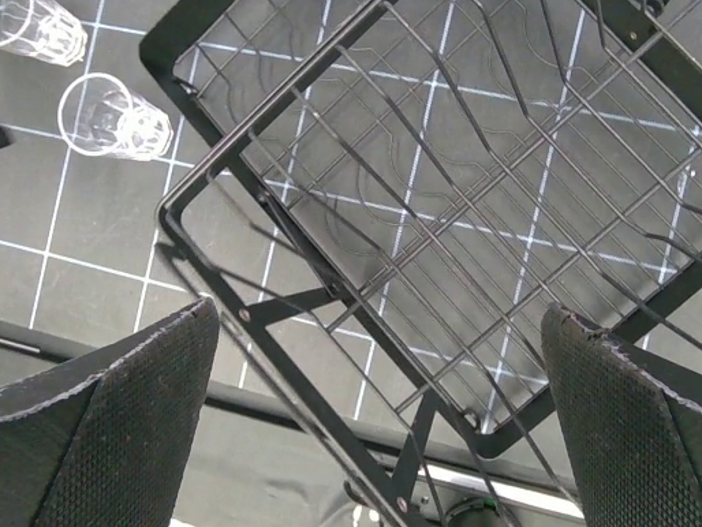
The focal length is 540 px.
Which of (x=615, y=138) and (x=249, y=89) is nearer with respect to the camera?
(x=615, y=138)

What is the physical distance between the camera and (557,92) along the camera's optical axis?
412 millimetres

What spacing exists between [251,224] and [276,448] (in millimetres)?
193

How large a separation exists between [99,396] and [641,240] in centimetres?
40.9

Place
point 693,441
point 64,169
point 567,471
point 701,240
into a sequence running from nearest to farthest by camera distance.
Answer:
point 693,441 < point 701,240 < point 567,471 < point 64,169

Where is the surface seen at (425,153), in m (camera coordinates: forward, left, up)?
(0.436, -0.062, 0.091)

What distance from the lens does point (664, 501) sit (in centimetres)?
8.2

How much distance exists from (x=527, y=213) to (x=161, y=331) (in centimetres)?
35.3

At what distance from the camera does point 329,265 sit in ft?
1.414

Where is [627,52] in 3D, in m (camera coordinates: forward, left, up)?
(0.393, -0.214, 0.164)

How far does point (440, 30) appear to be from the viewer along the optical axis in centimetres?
43.0

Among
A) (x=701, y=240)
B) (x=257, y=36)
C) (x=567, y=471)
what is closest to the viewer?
(x=701, y=240)

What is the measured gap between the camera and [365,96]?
0.445 m

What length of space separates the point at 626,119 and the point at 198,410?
39.3cm

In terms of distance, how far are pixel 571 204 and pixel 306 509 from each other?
0.334m

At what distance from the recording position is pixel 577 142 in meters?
0.408

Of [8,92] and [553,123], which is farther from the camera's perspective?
[8,92]

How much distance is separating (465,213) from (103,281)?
13.00 inches

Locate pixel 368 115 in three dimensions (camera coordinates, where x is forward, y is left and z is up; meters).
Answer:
(0.445, -0.015, 0.124)

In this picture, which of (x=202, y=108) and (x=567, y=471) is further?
(x=202, y=108)

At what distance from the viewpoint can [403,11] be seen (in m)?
0.436

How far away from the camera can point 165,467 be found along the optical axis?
121 millimetres

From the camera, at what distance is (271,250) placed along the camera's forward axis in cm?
46.5
